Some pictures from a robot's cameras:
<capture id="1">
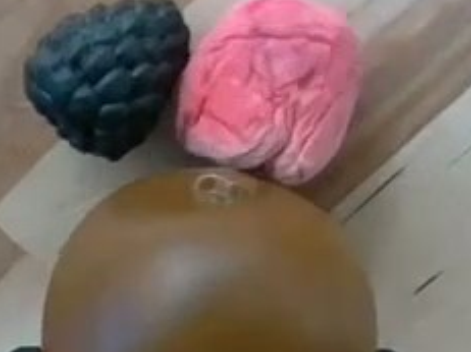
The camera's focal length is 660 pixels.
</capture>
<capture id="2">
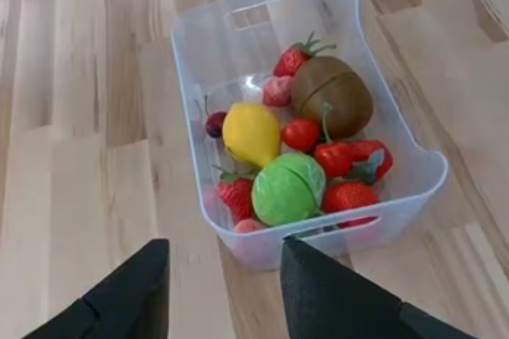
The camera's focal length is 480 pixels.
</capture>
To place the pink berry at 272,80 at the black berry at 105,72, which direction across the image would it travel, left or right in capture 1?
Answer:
Left.
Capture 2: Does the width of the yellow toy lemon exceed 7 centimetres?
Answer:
No.
